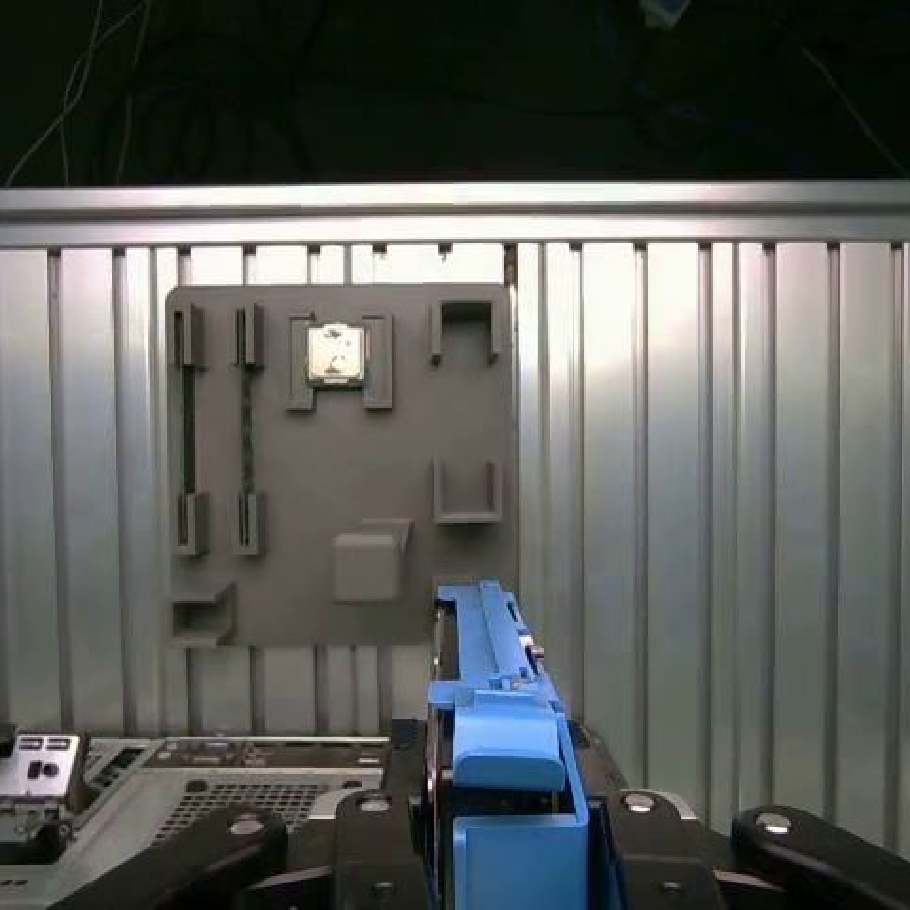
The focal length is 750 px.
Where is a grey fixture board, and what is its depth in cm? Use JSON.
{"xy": [345, 440], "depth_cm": 45.0}
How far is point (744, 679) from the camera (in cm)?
46.7
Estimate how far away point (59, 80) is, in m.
1.278
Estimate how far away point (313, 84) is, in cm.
127.7
